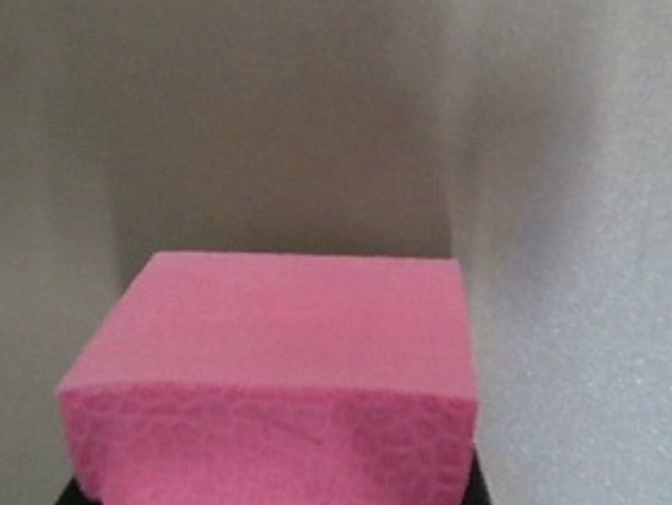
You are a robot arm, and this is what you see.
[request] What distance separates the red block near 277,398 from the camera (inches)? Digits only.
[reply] 4.9
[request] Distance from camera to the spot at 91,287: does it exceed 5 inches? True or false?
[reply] True.
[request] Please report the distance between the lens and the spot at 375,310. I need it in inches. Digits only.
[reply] 6.0
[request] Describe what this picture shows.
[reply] A pink foam-like block with a pebbled texture on its front face sits at the bottom of the view, with small dark parts showing at its lower corners, in front of a plain greyish surface.
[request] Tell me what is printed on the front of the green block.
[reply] The block is pink, not green, and its front shows a pebbled texture rather than any clear print.
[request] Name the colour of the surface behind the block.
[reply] It is a greyish, silvery colour.
